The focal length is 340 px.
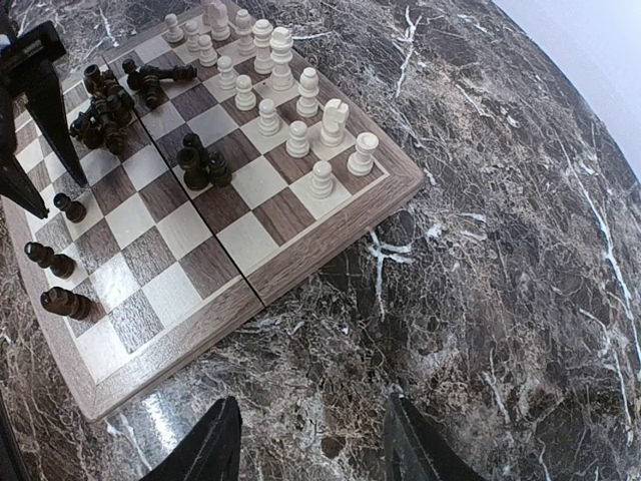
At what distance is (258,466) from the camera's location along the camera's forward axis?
189 mm

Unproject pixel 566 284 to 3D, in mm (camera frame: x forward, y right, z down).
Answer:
(242, 223, 37)

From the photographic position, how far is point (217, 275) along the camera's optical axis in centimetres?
20.3

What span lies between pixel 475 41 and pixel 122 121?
38.8 centimetres

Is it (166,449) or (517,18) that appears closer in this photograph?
(166,449)

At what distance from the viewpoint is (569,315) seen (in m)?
0.233

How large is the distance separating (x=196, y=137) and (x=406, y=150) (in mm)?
165

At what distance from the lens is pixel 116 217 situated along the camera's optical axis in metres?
0.210

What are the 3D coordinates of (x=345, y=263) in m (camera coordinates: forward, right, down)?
(0.237, 0.024, 0.015)

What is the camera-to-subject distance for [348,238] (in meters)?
0.217

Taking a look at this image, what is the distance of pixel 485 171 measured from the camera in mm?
270

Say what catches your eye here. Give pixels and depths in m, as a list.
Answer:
- dark veined marble tabletop (481,301): 0.233 m

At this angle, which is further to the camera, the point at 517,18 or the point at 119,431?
the point at 517,18

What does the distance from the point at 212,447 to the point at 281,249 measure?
145 mm

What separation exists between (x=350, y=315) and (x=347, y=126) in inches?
5.34

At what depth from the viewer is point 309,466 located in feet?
0.628

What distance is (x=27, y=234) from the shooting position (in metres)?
0.202

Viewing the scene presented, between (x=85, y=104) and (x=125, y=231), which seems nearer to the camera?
(x=125, y=231)
